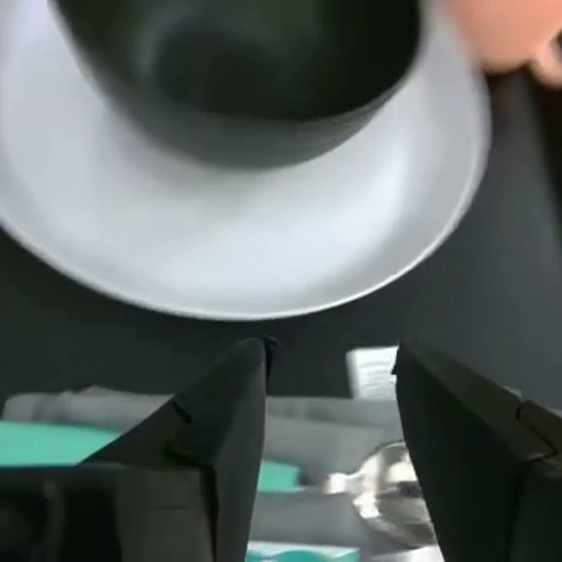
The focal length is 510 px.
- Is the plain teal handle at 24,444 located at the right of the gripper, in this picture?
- No.
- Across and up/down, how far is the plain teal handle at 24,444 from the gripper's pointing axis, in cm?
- 11 cm to the left, 6 cm down.
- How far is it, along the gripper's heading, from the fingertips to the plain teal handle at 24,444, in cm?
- Approximately 5 cm.
